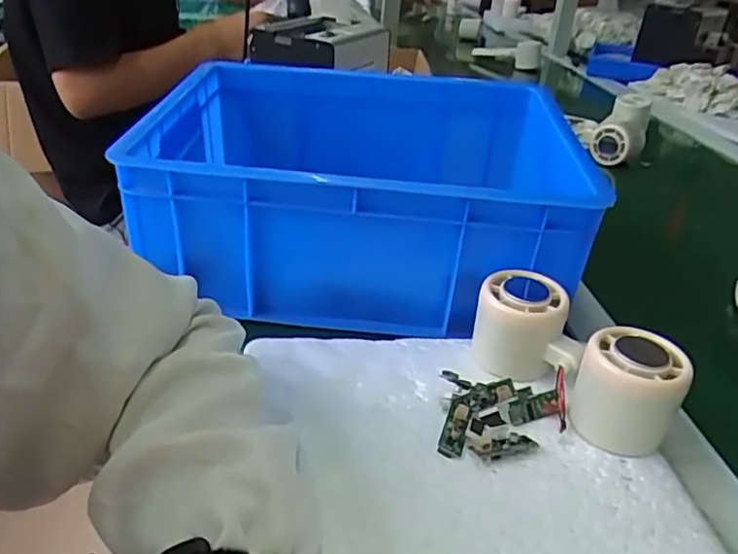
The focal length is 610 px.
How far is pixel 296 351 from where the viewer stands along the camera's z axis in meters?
0.419

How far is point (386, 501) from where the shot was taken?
0.316 meters

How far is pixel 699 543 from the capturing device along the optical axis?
308 mm

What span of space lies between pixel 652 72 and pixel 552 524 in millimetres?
1181

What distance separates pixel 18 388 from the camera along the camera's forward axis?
0.241 m

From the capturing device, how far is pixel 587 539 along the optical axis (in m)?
0.304

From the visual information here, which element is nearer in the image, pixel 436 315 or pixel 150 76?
pixel 436 315

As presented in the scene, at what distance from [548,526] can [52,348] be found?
24.5 cm

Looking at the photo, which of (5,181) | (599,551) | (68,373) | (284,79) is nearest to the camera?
(5,181)

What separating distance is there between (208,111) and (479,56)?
102.0 cm

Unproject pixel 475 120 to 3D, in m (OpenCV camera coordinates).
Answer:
(0.103, -0.152, 0.595)

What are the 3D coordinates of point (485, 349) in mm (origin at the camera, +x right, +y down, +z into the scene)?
(76, 48, 406)

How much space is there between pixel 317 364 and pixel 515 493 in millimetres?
150

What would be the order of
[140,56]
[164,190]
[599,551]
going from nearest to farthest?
[599,551] < [164,190] < [140,56]

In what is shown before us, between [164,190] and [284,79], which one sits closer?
[164,190]

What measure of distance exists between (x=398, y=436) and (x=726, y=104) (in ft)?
3.319

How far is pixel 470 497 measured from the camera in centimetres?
32.1

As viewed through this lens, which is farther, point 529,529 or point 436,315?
point 436,315

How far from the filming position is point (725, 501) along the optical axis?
34.3cm

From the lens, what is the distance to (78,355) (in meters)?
0.253

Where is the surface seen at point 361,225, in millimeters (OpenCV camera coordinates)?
(-5, -35, 422)

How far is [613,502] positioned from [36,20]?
93.2 cm

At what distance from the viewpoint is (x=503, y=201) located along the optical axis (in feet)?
1.265
